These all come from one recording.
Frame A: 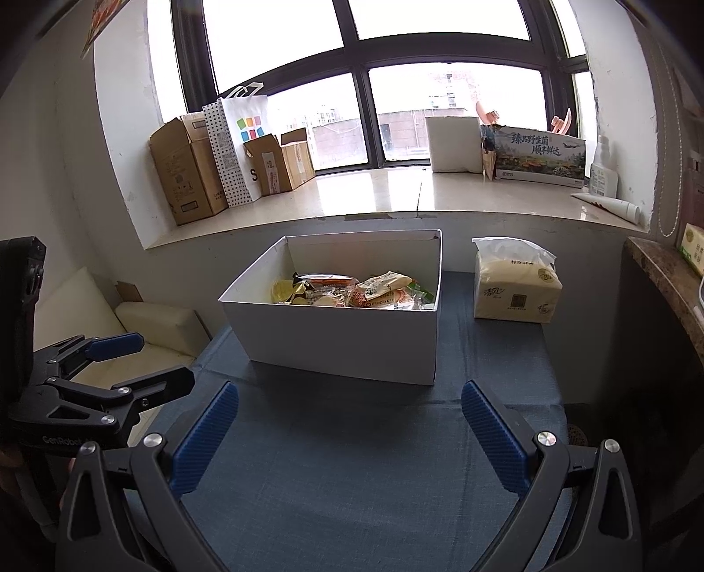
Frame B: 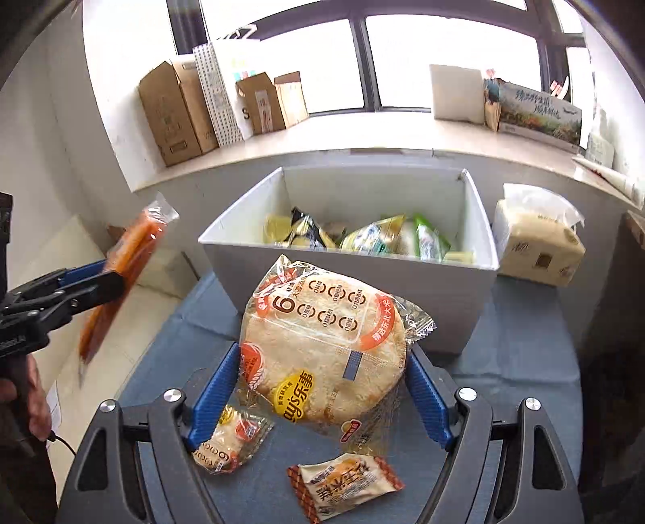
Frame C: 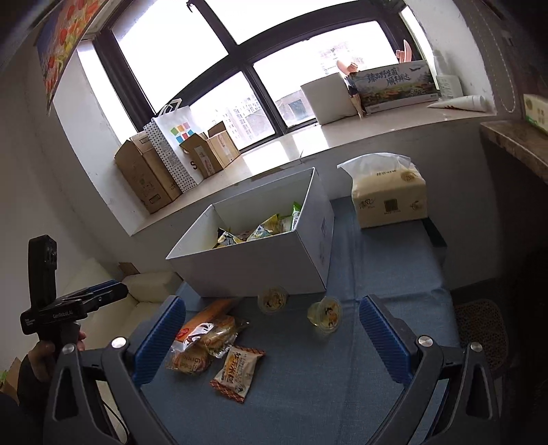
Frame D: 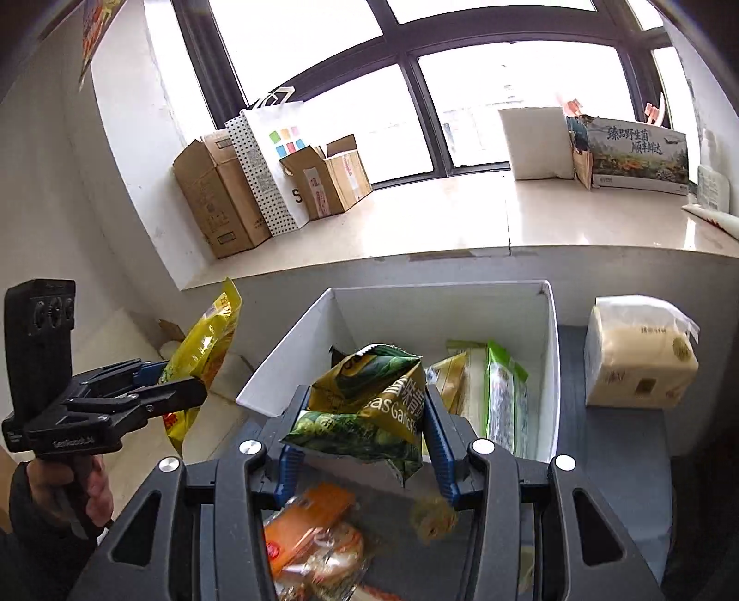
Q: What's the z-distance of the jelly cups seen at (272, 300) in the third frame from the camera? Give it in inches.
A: 12 inches.
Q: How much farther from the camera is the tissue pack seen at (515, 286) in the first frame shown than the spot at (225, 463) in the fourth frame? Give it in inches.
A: 10 inches.
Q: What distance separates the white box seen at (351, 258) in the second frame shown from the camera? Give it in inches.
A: 8 inches.
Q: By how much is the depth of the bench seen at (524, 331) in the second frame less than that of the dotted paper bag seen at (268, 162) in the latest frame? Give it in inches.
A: 18 inches.
